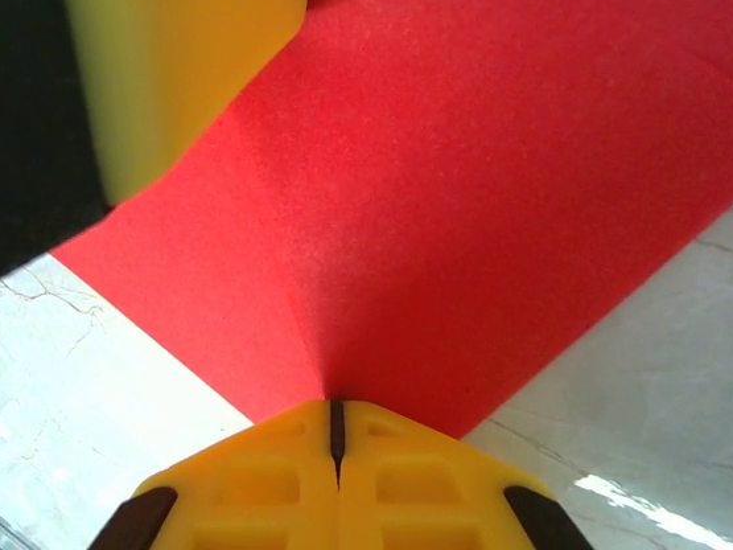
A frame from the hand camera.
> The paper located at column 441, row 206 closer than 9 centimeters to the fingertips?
Yes
